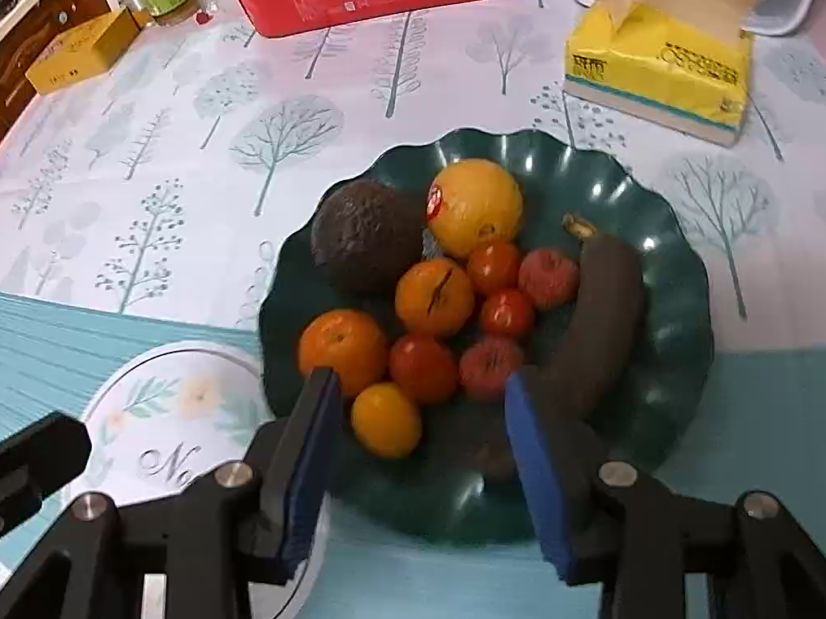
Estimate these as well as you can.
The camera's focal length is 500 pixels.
Prompt: A vertical line starts at the photo's centre and slides sideways. To cross the badly blackened banana before reaching a side edge, which way should it slide, right or left?
(A) left
(B) right
Response: B

Prompt: Is the claim 'the yellow tissue pack is not on the left side of the photo' correct?
(A) yes
(B) no
Response: A

Prompt: A hand reaching in from which edge of the photo is less likely to knock the badly blackened banana, left or right?
(A) left
(B) right
Response: A

